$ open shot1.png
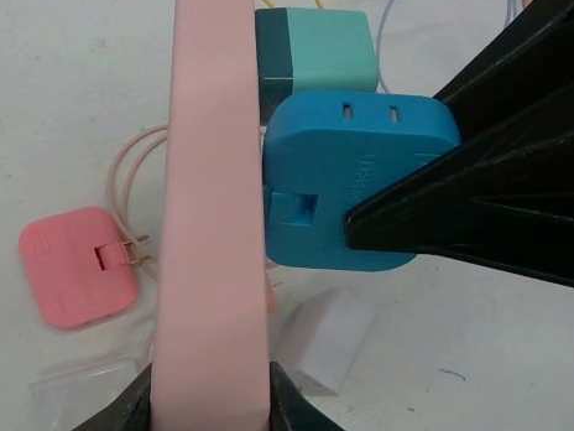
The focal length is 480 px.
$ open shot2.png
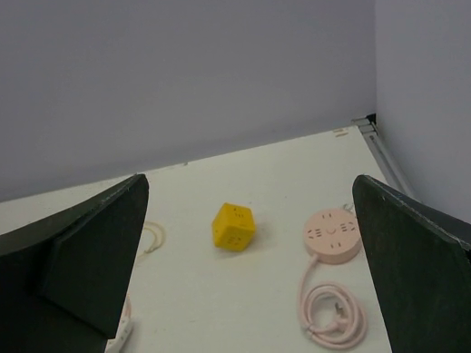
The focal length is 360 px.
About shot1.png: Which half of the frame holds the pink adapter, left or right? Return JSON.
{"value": "left"}

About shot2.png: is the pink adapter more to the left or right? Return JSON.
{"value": "right"}

